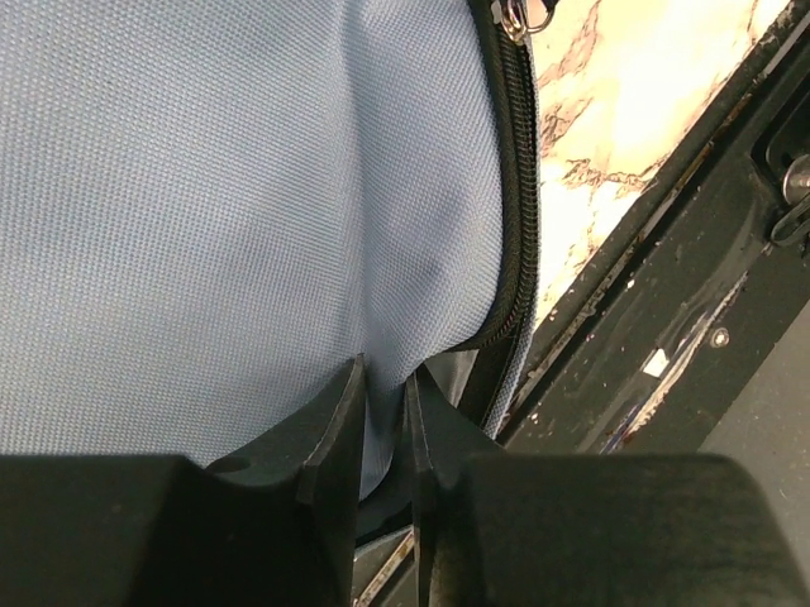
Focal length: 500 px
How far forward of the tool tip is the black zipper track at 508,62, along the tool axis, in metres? 0.045 m
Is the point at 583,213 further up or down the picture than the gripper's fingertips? up
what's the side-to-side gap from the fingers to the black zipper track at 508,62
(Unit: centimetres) right: 3.1 cm
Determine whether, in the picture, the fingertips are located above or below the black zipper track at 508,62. below
